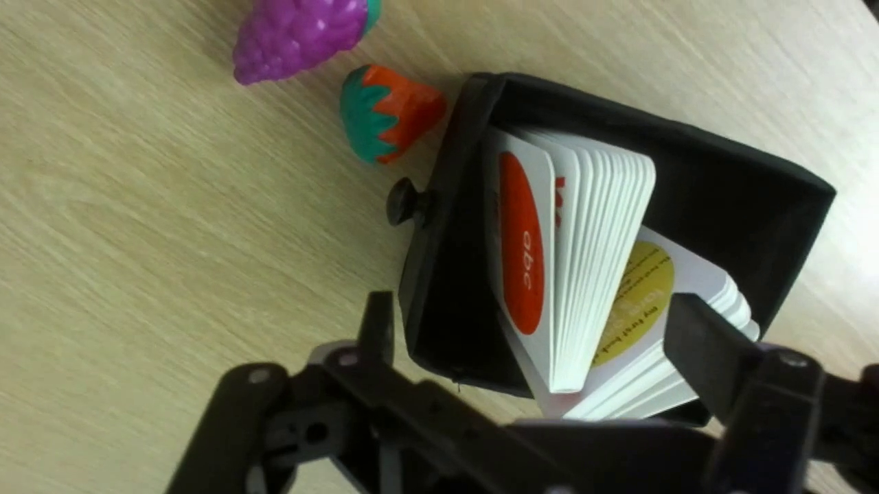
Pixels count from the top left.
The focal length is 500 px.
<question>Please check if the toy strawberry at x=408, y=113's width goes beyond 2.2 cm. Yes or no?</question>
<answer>yes</answer>
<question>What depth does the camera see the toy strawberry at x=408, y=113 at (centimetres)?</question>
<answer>~22.5 cm</answer>
